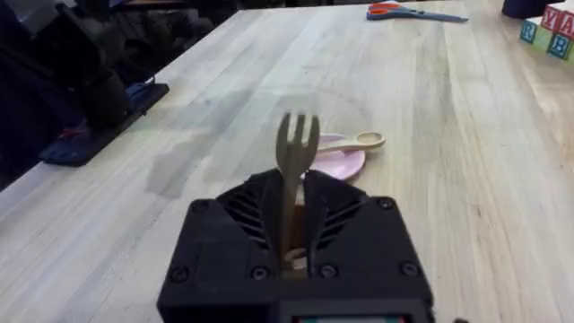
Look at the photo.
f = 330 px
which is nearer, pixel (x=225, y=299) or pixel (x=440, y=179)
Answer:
pixel (x=225, y=299)
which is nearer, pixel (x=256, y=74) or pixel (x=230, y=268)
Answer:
pixel (x=230, y=268)
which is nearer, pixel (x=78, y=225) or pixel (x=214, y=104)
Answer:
pixel (x=78, y=225)
